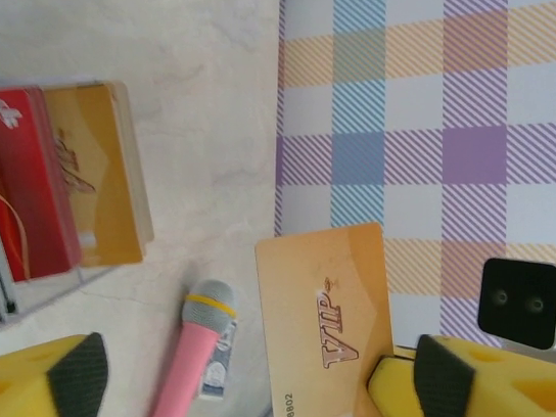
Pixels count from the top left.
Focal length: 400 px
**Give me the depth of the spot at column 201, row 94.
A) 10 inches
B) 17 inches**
B)

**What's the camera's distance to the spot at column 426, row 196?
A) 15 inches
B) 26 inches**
B)

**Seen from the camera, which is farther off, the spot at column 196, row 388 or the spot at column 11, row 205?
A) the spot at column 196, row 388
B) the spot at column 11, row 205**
A)

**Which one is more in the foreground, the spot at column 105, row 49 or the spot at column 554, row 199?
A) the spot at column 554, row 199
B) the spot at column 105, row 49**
B)

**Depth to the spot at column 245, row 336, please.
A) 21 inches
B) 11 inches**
A)

